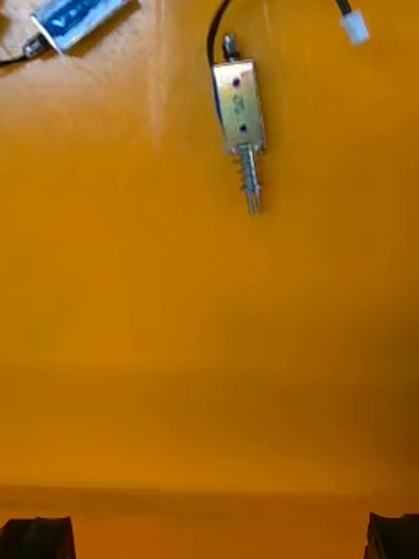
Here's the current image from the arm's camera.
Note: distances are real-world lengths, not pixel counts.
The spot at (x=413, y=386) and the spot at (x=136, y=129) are 15 centimeters apart.
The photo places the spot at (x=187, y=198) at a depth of 24 centimeters.
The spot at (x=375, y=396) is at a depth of 26 centimeters.
